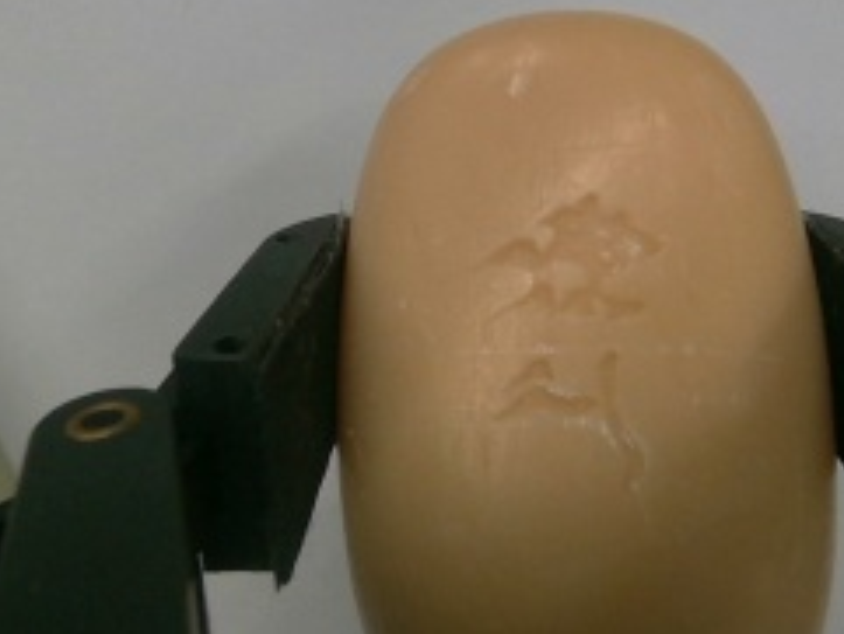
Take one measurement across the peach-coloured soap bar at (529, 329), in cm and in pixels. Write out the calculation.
Real span: about 5.2 cm
Edges: (344, 329), (821, 329)
Span in the image = 821 - 344 = 477 px
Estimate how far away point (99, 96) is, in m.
0.192
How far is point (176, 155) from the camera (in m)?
0.185
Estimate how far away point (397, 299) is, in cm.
8.0
